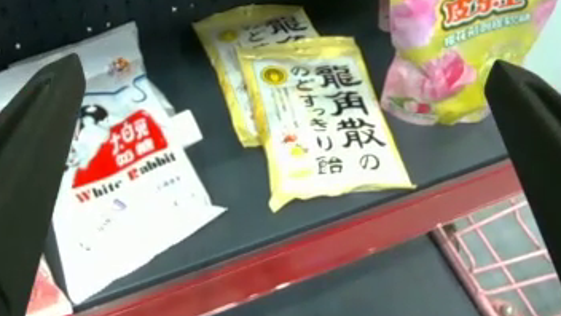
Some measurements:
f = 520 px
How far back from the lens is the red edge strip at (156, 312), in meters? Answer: Around 0.417 meters.
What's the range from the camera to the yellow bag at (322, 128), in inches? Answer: Somewhere near 19.0 inches.
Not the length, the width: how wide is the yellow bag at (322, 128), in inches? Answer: That'd be about 4.8 inches.
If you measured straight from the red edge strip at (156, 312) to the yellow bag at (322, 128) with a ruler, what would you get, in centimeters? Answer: About 21.2 centimeters.
